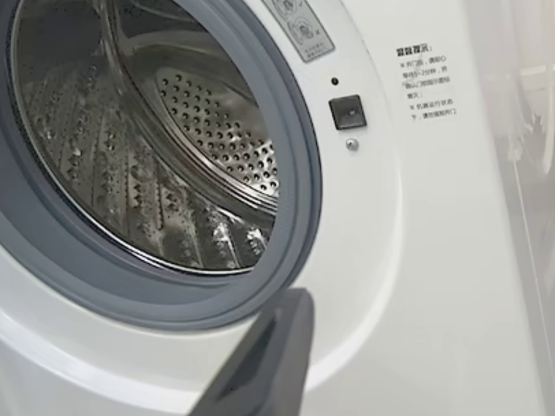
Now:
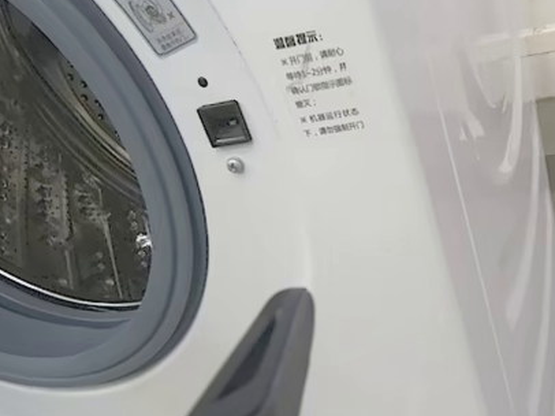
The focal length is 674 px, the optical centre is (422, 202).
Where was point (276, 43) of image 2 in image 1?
[398, 51]
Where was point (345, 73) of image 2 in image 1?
[445, 73]
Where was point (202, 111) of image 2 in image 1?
[332, 103]
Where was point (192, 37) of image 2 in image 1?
[331, 48]
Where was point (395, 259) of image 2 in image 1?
[470, 215]
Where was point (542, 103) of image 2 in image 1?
out of view
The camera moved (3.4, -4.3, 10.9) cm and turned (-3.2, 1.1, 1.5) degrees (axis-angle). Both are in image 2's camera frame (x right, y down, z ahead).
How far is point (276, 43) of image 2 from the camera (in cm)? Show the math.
In image 1: (398, 51)
Lens distortion: small
Without the rotation = (398, 51) rotated by (3.2, -1.1, -1.5) degrees = (380, 12)
Parallax in x = 380 − 276 = 104 px
Pixels from centre = 380 − 422 = -42 px
Depth = (focal length × move right − pixels from centre × move ahead) ÷ parallax = (674 × 3.4 − (-42) × 10.9) ÷ 104 = (2291.6 − (-457.8)) ÷ 104 = 2749.4 ÷ 104 = 26.4 cm
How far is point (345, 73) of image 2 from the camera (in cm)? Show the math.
In image 1: (445, 73)
Lens distortion: small
Without the rotation = (445, 73) rotated by (3.2, -1.1, -1.5) degrees = (428, 33)
Parallax in x = 428 − 345 = 83 px
Pixels from centre = 428 − 422 = 6 px
Depth = (focal length × move right − pixels from centre × move ahead) ÷ parallax = (674 × 3.4 − 6 × 10.9) ÷ 83 = (2291.6 − 65.4) ÷ 83 = 2226.2 ÷ 83 = 26.8 cm
